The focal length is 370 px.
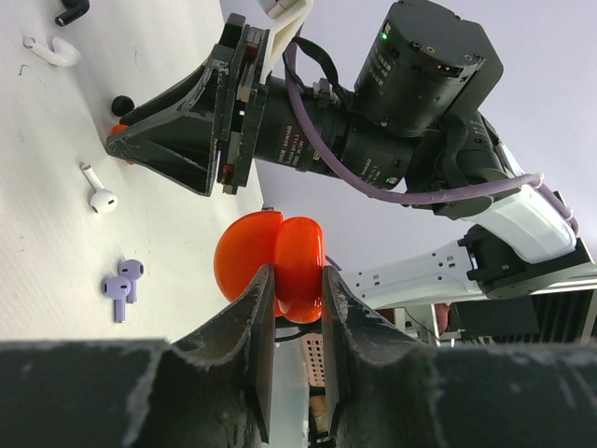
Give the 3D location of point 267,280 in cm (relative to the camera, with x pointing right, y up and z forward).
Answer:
(-1.2, -1.9, 12.2)

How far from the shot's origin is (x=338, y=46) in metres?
0.689

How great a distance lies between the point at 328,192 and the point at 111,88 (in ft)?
1.965

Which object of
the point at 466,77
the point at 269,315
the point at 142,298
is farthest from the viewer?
the point at 142,298

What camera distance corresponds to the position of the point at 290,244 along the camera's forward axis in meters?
0.142

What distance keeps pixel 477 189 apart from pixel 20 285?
0.877 ft

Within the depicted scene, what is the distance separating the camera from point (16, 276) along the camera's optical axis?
174 millimetres

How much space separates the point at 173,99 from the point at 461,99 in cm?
18.7

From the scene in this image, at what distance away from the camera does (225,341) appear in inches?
2.97

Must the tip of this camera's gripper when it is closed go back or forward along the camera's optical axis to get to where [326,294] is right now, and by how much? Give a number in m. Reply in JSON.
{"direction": "back", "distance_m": 0.041}

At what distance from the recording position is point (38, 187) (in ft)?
0.636

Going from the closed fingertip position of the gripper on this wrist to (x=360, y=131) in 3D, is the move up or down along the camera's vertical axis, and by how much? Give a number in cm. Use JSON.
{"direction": "up", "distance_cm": 7.8}

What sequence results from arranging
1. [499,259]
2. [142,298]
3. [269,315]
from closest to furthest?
[269,315], [142,298], [499,259]

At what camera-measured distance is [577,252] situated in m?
0.362

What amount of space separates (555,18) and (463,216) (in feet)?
2.068

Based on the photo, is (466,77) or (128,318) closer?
(466,77)

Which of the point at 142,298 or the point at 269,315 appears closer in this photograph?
the point at 269,315

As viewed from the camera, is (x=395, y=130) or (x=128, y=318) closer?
(x=395, y=130)

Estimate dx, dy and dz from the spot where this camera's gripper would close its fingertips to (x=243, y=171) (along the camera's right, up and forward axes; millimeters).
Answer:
(-37, 54, 91)

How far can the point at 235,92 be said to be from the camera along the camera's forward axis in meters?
0.205

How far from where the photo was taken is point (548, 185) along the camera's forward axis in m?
0.805

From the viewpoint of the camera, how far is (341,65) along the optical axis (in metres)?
0.705

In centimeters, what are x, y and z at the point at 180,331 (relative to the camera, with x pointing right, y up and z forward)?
(-11.4, -10.0, 33.5)

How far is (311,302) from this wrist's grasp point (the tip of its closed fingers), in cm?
1.5

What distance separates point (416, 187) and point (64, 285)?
23.3 cm

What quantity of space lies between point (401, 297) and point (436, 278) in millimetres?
55

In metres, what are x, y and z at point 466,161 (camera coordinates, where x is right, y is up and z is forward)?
(0.111, 0.042, 0.247)
